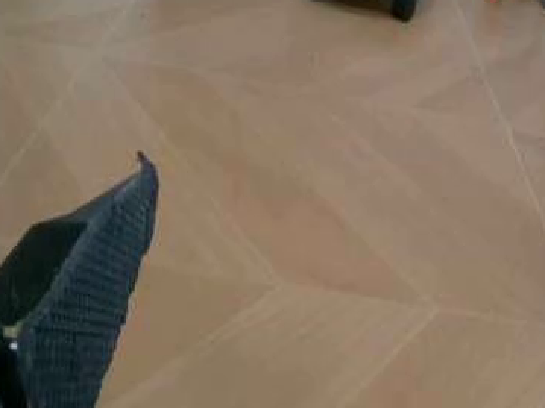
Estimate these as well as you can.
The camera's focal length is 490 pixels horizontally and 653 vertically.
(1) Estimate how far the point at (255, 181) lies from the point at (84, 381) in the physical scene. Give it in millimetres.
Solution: about 677 millimetres
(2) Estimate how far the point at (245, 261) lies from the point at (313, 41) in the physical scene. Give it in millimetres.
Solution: about 553 millimetres
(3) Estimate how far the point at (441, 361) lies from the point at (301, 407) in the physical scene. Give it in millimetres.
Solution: about 181 millimetres
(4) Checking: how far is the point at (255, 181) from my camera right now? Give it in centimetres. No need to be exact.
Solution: about 76 centimetres
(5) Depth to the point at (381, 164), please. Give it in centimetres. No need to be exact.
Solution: about 82 centimetres
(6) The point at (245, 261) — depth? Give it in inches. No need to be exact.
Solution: about 26 inches
